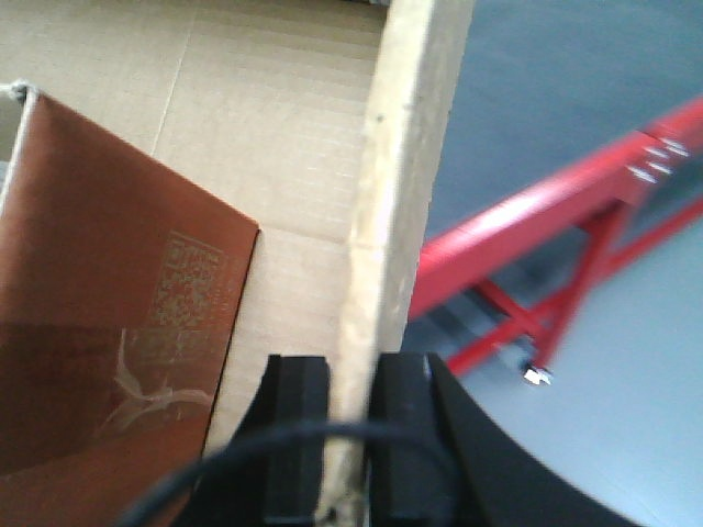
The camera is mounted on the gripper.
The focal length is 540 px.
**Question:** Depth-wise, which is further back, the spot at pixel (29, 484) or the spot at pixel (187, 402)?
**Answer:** It would be the spot at pixel (187, 402).

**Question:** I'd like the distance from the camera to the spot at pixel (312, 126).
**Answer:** It's about 286 mm away.

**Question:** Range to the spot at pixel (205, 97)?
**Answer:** Approximately 299 mm.

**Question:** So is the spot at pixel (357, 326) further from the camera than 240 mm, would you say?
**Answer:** nope

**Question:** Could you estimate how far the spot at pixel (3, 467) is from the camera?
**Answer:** Close to 124 mm.

